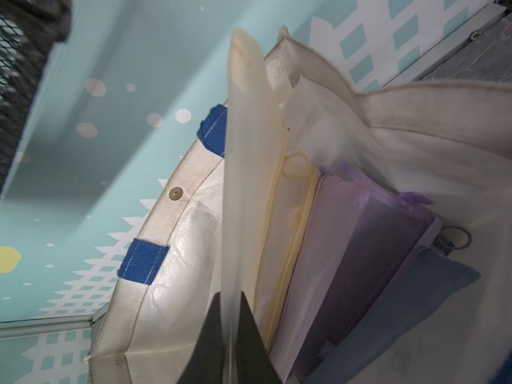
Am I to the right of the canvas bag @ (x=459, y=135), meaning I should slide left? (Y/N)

N

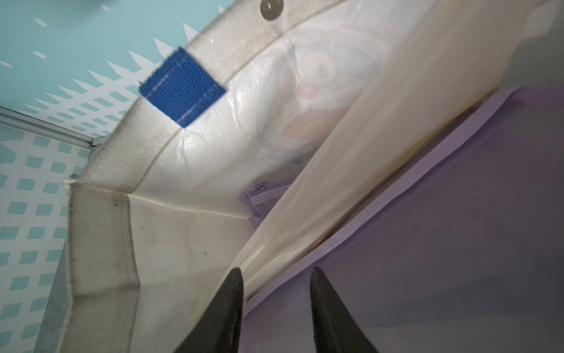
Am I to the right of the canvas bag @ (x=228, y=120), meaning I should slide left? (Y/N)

Y

